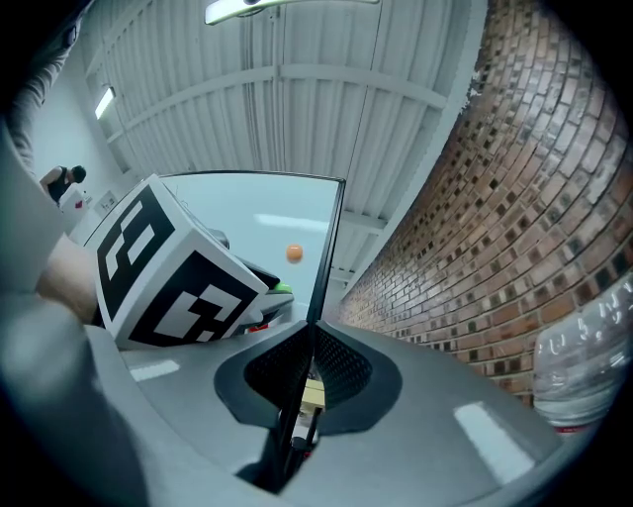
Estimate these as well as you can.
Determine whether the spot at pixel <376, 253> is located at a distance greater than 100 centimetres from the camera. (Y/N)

Y

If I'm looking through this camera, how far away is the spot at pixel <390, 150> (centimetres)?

Approximately 119.7 centimetres

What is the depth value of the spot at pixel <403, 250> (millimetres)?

Approximately 1187 millimetres

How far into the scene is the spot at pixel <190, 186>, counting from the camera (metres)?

Approximately 0.424 metres

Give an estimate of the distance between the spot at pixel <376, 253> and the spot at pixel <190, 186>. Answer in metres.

Approximately 1.894 metres

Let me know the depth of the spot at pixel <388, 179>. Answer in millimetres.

Approximately 1441 millimetres

